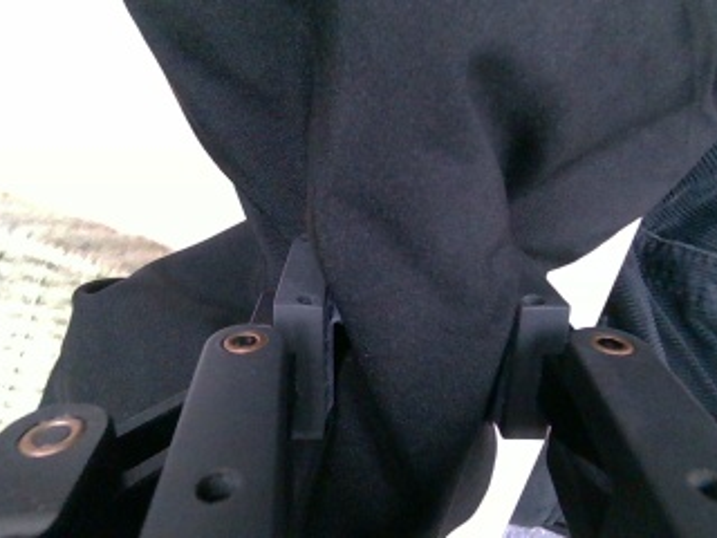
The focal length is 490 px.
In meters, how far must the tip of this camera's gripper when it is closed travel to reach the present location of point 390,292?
0.031

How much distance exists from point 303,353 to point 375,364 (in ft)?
0.041

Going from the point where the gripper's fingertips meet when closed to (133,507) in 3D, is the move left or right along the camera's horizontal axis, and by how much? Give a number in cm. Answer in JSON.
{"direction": "left", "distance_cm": 4.1}

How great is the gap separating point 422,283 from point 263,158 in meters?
0.055

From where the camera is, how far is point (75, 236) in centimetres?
27.3

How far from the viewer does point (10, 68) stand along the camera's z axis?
0.882 ft

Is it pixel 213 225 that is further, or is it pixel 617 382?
pixel 213 225

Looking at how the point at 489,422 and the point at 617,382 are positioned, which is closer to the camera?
the point at 617,382

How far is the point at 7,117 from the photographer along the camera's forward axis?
271 mm

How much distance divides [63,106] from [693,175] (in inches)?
15.20

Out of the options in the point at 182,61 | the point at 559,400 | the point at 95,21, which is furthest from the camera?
the point at 95,21

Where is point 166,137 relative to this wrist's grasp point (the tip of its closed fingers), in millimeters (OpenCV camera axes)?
(-118, -81, 159)

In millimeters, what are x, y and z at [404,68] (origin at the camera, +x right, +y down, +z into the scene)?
(8, -34, 82)

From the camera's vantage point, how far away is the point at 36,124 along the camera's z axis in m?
0.272

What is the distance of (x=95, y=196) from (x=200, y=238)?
6.3cm

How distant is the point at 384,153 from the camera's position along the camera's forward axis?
0.271ft

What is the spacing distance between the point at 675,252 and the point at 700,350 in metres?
0.066

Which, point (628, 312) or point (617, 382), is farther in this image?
point (628, 312)

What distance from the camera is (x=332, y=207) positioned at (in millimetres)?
85

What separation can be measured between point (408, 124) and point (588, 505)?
0.207 feet

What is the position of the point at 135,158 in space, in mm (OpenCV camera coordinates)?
(-124, -62, 273)

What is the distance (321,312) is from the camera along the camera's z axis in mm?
82

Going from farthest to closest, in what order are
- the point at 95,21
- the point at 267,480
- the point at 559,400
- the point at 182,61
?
the point at 95,21
the point at 182,61
the point at 559,400
the point at 267,480

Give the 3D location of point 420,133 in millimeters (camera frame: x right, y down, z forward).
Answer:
(10, -23, 82)

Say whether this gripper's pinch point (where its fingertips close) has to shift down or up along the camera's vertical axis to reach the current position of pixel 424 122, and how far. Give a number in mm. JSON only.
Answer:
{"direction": "up", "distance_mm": 32}

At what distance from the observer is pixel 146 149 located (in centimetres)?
27.3

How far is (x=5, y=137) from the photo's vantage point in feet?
0.893
